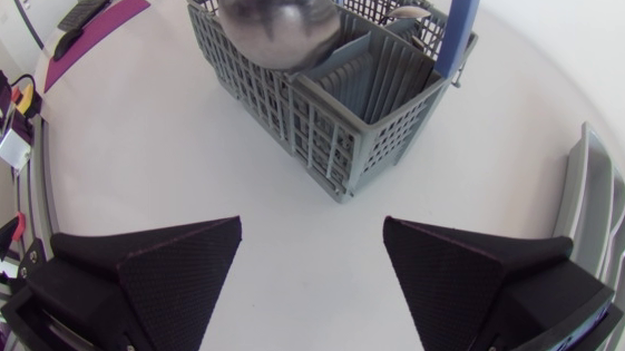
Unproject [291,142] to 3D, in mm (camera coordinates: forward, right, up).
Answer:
(190, -16, 25)

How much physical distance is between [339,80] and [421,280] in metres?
0.130

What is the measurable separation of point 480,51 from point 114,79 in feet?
2.027

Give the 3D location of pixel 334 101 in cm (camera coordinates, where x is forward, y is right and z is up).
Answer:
(11.5, 1.0, 3.4)

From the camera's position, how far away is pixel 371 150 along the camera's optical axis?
14.2 cm

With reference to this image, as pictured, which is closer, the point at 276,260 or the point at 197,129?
the point at 276,260

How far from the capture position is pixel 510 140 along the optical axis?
24.7cm

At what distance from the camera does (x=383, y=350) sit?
6.48 inches

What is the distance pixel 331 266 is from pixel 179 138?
20.2cm

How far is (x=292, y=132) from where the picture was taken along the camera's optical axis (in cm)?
17.2

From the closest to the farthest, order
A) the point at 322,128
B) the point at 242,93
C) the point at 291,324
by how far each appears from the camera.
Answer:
1. the point at 322,128
2. the point at 291,324
3. the point at 242,93

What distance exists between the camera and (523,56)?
33.3 cm

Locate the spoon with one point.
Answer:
(277,15)

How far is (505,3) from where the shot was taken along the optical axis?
35.4cm

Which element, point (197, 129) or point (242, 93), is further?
point (197, 129)

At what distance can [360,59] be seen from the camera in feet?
0.535

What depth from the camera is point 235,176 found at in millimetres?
230

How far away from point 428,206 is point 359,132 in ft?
0.472
